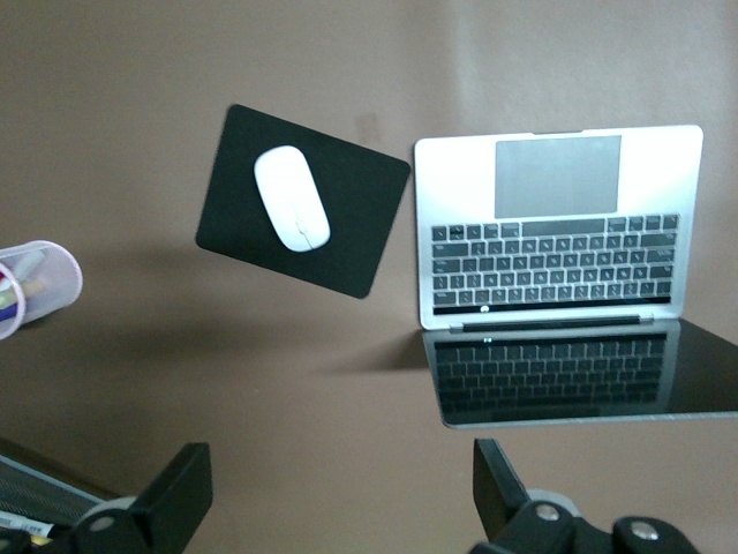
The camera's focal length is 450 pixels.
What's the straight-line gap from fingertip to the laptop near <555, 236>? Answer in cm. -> 40.8
